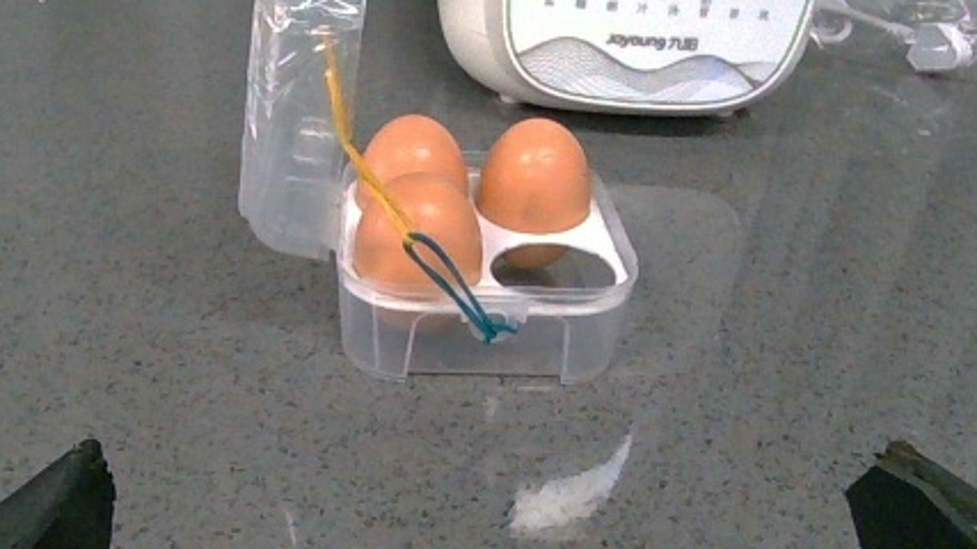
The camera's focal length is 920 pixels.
Give the lateral move that would center the gripper on the top egg @ (410, 145). Tell me briefly.

About 0.005 m left.

Moving forward 0.1 m along where it's aimed, does the hand stay short of the top egg @ (410, 145)?

Yes

